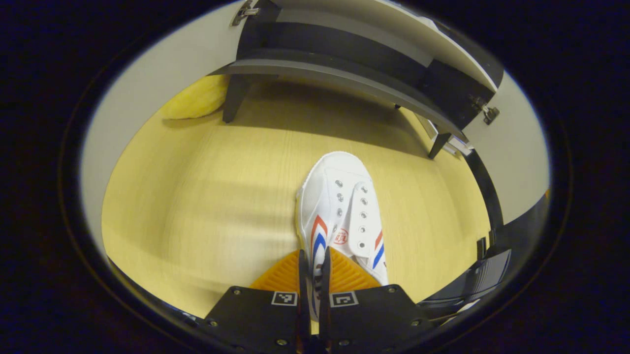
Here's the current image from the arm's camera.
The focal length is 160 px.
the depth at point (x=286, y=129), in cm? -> approximately 23.8 cm
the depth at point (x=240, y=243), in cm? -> approximately 13.8 cm
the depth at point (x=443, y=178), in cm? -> approximately 28.3 cm
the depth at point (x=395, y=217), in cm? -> approximately 19.8 cm
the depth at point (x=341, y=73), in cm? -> approximately 15.5 cm
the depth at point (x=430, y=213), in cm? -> approximately 21.8 cm
